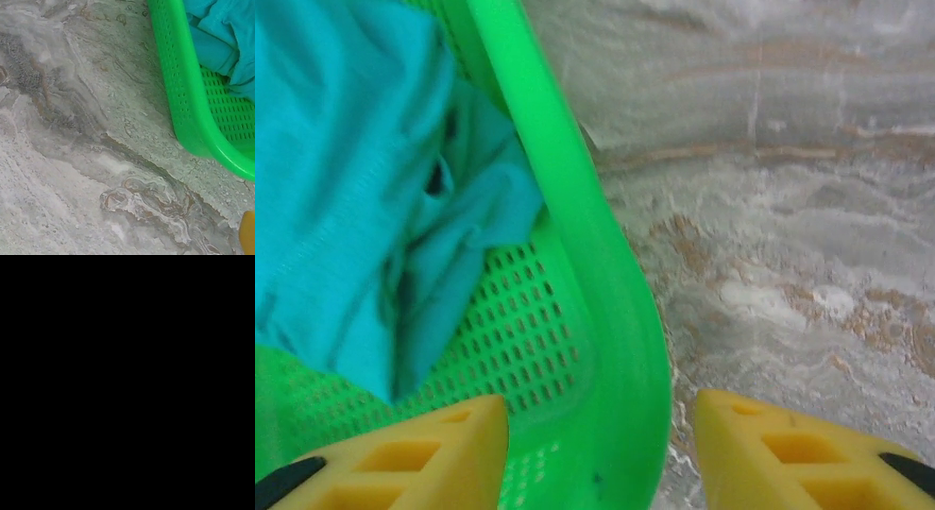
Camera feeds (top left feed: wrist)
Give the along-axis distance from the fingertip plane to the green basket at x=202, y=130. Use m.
0.103 metres.

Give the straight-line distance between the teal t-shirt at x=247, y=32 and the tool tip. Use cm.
26.5 centimetres.

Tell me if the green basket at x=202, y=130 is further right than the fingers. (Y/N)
Y.

